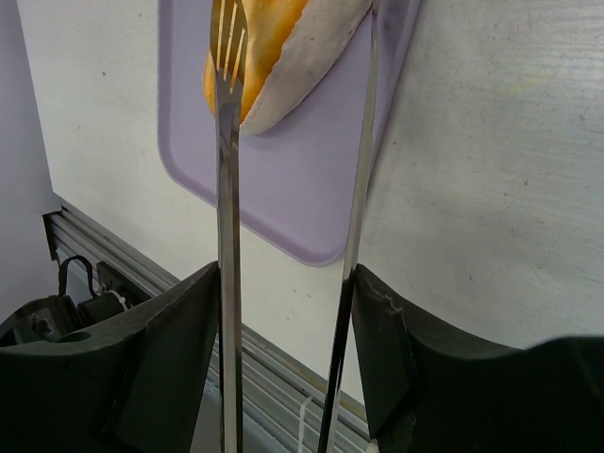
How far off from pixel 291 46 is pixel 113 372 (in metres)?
0.176

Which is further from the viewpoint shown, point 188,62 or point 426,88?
point 188,62

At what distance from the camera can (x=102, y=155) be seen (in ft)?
1.544

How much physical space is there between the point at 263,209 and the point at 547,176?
7.55 inches

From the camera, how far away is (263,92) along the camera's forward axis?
0.683 feet

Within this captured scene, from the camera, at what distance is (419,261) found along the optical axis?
0.222 metres

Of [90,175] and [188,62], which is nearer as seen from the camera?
[188,62]

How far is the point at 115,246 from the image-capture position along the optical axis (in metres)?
0.543

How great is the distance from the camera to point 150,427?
3.13 inches

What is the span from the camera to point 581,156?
6.25 inches

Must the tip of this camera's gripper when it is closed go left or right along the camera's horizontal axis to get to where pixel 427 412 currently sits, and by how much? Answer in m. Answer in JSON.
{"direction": "right", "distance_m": 0.028}

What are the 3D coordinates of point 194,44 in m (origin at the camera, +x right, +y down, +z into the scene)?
(-0.087, -0.151, 0.296)

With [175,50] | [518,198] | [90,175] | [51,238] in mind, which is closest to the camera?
[518,198]

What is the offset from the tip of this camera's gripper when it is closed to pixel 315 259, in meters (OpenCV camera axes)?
(0.016, 0.003, 0.121)

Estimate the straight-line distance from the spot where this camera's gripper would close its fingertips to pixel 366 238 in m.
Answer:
0.106

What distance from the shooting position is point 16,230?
2.141ft

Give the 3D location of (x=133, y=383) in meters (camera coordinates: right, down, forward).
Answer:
(-0.033, 0.029, 0.071)

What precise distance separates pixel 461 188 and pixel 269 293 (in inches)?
7.41

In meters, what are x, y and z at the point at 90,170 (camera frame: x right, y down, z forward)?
(-0.295, -0.086, 0.510)

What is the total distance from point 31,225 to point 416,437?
2.594ft

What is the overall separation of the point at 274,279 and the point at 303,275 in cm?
3.5

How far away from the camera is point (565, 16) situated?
15.1 cm

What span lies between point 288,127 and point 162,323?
0.196 m

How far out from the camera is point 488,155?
0.600ft

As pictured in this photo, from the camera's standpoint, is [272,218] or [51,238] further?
[51,238]

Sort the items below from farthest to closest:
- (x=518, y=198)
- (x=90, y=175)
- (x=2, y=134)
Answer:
(x=2, y=134) → (x=90, y=175) → (x=518, y=198)

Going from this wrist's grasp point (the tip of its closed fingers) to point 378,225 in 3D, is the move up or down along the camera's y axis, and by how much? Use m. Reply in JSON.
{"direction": "up", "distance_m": 0.021}
